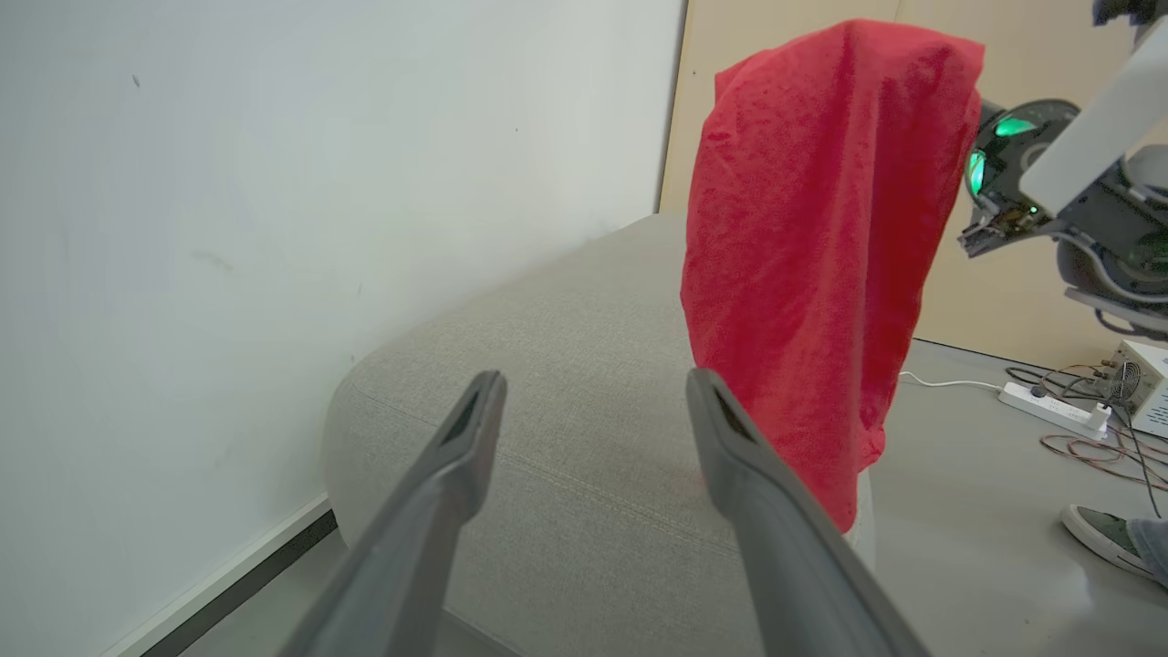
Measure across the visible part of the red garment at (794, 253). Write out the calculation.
True span ≈ 12.4 cm
Edges: (688, 223), (921, 290)
Span in the image = √((921 - 688)² + (290 - 223)²) = 242 px
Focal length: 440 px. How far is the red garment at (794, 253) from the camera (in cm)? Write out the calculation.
Distance from the camera = focal length · true span / span in the image = 440 · 12.4 / 242 = 22.5 cm
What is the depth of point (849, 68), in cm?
20.2
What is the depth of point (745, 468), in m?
0.077
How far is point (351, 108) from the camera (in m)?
0.532
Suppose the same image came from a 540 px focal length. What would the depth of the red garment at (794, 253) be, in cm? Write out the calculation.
Distance from the camera = focal length · true span / span in the image = 540 · 12.4 / 242 = 27.7 cm
